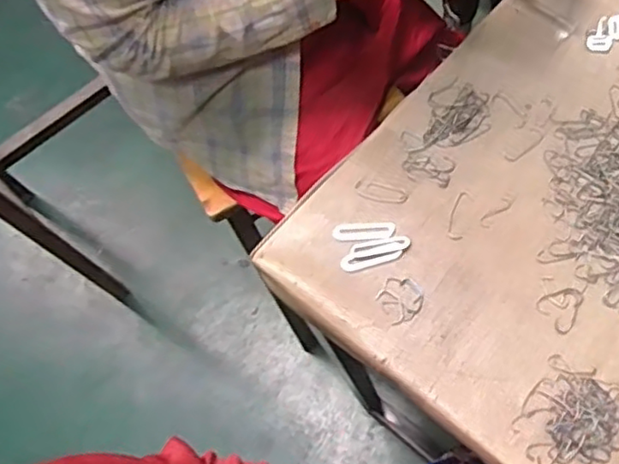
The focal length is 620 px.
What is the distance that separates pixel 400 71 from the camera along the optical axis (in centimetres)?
82.0

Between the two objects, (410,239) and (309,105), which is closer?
(410,239)

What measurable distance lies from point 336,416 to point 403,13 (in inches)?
33.18

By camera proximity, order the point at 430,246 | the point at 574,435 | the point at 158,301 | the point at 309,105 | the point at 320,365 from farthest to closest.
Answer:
the point at 158,301
the point at 320,365
the point at 309,105
the point at 430,246
the point at 574,435

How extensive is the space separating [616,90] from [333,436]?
0.926 m

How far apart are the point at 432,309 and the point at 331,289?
0.298 feet

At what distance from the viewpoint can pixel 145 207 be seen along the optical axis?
161.2cm

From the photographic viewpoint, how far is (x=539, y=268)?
530 mm

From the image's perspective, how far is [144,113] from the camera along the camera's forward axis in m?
0.756

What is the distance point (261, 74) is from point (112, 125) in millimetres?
1059

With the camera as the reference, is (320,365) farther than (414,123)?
Yes

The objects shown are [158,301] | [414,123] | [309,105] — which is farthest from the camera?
[158,301]

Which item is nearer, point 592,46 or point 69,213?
point 592,46

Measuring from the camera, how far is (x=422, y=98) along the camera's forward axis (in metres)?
0.637

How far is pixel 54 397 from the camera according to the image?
1495 mm

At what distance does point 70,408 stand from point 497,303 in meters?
1.163

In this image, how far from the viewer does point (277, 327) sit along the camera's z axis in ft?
4.660

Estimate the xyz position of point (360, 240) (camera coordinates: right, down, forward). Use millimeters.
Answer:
(50, 8, 575)

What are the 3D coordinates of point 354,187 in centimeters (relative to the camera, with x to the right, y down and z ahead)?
(4.5, -4.3, 59.9)

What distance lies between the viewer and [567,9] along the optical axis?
0.651m

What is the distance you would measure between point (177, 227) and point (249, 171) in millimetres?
847

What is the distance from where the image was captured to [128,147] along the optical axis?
166.5 centimetres

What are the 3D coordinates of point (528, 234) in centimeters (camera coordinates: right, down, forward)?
(20.2, 0.3, 54.6)
